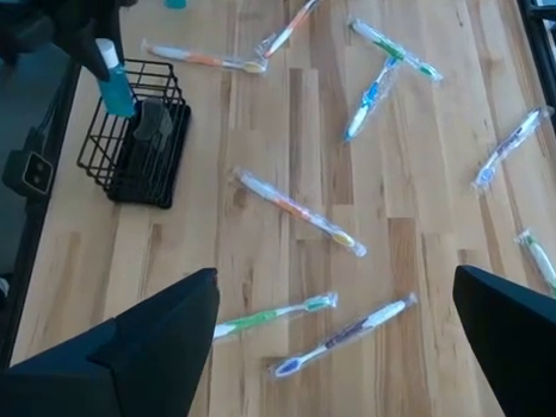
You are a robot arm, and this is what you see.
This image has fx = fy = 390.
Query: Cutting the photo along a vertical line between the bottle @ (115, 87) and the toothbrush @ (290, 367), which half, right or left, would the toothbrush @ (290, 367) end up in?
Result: Right
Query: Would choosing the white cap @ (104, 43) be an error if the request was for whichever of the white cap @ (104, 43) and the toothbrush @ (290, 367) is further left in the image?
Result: No
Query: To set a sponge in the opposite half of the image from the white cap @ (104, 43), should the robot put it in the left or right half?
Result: Right
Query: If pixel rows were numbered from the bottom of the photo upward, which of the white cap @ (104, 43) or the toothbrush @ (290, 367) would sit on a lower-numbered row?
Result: The toothbrush
